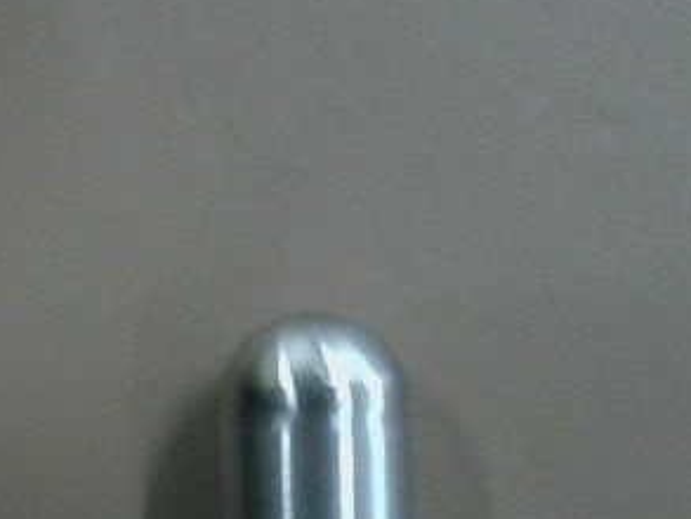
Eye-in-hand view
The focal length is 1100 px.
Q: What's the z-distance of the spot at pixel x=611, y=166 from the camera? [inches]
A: ~6.1 in
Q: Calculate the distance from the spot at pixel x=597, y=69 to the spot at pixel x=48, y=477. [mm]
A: ~96 mm
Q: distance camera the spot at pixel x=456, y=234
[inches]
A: ~6.1 in
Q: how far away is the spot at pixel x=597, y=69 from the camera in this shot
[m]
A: ~0.156 m
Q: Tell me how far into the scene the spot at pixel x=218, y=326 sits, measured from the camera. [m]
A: ~0.154 m
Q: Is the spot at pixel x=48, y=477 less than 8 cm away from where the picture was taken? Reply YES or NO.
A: NO
